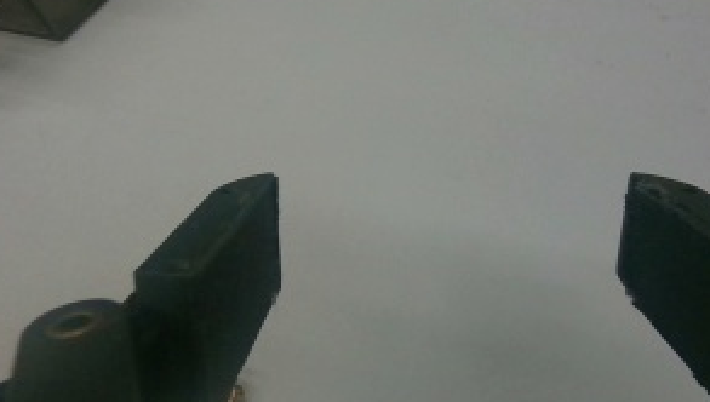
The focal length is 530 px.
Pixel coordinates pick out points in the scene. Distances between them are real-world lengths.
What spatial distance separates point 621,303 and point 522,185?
61 millimetres

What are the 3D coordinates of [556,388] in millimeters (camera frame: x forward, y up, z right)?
(169, -61, 66)

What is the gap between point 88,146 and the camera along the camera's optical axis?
0.267 meters

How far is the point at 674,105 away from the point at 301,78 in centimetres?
18.1

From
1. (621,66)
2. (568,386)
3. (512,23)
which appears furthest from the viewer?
(512,23)

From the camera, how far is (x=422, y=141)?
237 millimetres

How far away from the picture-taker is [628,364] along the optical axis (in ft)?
0.554

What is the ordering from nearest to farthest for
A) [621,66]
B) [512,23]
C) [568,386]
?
[568,386] → [621,66] → [512,23]

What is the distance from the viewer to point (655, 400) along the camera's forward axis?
16.1cm

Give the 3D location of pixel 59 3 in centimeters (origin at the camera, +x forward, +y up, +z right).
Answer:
(31.0, 11.3, -16.8)

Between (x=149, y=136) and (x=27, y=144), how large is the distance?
0.062 m

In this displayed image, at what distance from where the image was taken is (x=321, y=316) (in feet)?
0.645

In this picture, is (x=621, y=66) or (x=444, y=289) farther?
(x=621, y=66)

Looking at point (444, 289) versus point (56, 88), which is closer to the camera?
point (444, 289)

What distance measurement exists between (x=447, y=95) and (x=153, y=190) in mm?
142

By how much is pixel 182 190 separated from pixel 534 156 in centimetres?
15.6

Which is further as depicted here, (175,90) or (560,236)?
(175,90)

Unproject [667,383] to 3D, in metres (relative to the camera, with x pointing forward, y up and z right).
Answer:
(0.163, -0.059, 0.101)

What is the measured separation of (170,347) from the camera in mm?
70

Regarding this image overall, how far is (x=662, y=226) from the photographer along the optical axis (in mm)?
82

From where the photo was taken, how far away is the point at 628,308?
0.179m

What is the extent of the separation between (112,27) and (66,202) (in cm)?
13.0

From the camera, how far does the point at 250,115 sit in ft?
0.867
